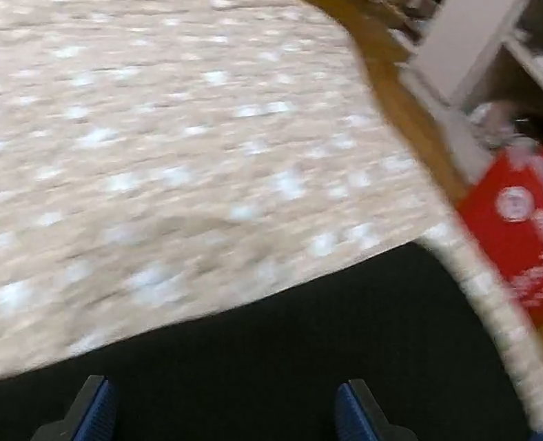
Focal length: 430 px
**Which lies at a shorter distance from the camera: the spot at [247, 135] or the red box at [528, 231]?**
the spot at [247, 135]

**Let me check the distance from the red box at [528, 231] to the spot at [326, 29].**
about 69.2 cm

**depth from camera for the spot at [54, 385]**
about 11.5 cm

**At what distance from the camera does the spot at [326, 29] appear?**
about 38.3 cm

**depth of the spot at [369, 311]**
about 16.3 cm

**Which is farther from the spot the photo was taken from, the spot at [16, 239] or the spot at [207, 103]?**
the spot at [207, 103]

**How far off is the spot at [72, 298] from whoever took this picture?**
about 15.0 cm

